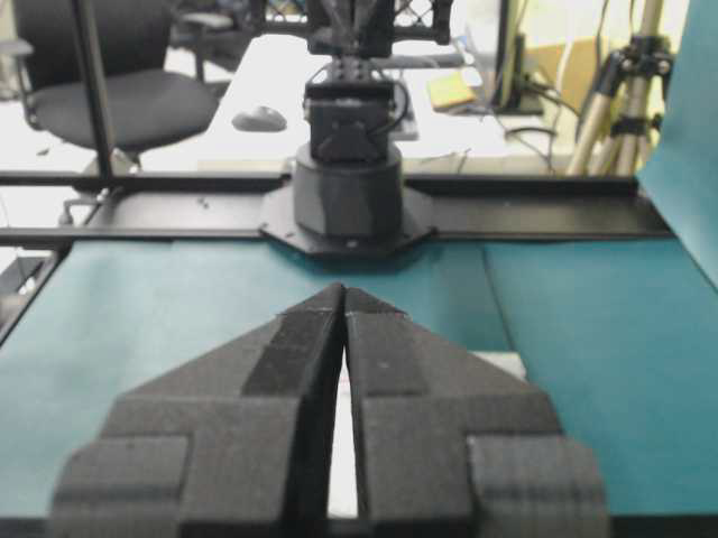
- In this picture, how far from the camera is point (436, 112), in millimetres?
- 1324 millimetres
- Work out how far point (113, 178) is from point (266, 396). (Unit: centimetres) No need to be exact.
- 88 centimetres
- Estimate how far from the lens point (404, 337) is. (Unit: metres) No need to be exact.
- 0.11 metres
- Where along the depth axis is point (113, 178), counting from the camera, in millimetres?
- 913 millimetres
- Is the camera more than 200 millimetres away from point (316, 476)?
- no
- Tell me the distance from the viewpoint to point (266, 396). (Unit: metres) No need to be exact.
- 0.09 metres
